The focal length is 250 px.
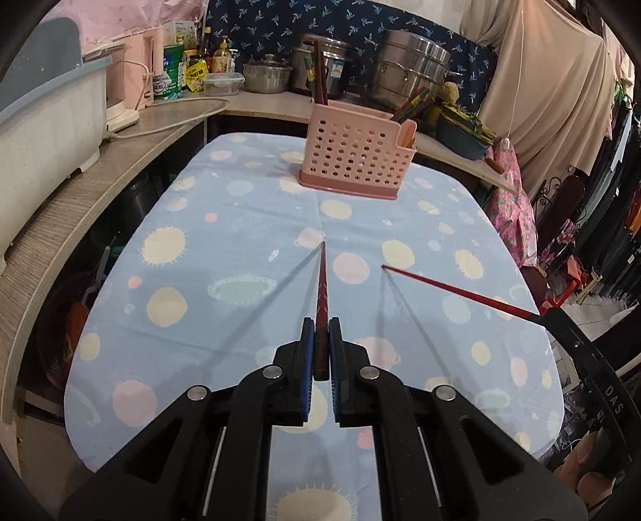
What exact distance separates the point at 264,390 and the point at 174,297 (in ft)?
0.698

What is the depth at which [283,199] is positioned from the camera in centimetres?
36.8

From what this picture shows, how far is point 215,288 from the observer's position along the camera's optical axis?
24.5 centimetres

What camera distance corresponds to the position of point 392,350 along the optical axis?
23.8 centimetres

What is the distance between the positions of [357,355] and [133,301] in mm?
249

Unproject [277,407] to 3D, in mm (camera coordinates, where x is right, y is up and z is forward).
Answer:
(-13, -44, 63)

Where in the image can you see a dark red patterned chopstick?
[321,289]

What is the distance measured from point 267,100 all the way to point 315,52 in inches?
20.46

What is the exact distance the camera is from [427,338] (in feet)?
0.835

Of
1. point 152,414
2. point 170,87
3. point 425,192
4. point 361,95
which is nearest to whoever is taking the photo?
point 152,414

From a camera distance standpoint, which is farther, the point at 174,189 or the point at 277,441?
the point at 174,189

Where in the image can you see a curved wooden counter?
(80,188)

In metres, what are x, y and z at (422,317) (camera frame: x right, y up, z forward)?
(0.122, -0.069, 0.273)

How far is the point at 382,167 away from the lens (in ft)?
1.278

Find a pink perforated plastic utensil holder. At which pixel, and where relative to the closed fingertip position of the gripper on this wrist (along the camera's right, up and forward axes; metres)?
(353, 162), offset (0.052, 0.192, 0.246)

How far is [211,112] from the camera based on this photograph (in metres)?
0.465

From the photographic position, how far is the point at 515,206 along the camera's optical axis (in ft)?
2.635

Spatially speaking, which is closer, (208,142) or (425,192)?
(425,192)

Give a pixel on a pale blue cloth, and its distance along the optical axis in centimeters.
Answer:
(240, 225), 31.5 centimeters

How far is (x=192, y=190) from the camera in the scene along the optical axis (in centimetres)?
34.6

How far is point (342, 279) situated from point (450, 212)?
32.0cm
